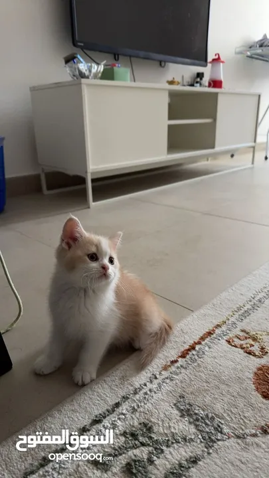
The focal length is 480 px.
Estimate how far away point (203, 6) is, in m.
3.367
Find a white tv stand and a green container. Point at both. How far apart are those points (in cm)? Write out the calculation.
White tv stand: pixel (136, 125), depth: about 252.8 cm
Green container: pixel (115, 74), depth: about 245.8 cm
Difference in the image plane: about 27.1 cm
Depth difference = 252.8 - 245.8 = 7.0 cm
Distance = sqrt(difference in the image plane^2 + depth difference^2) = sqrt(27.1^2 + 7.0^2) = 28.0 cm
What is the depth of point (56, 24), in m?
2.666
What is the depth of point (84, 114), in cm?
224.3
